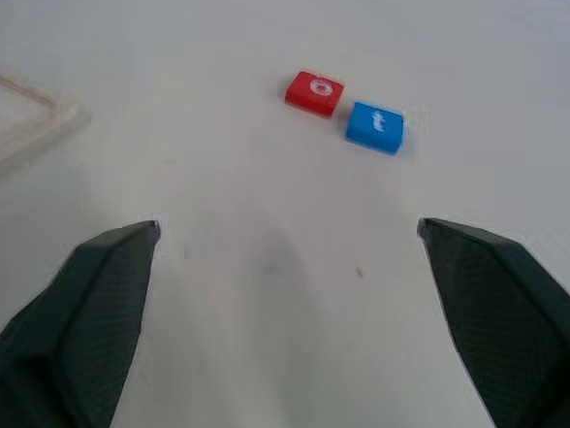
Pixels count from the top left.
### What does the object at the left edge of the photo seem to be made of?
It seems to be made of light-coloured wood.

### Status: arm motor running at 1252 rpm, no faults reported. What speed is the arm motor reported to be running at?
1252 rpm

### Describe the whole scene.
Two small blocks, one red and one blue, sit close together on a pale, plain surface, each with a white marking on top. Part of a light-coloured object shows at the left edge. The dark fingers of a gripper reach in from the lower left and lower right.

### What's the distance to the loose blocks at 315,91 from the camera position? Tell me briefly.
I'd estimate 25.5 centimetres.

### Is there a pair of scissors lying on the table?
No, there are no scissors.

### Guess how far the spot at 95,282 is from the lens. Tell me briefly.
6.5 centimetres from the camera.

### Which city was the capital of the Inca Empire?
Cusco

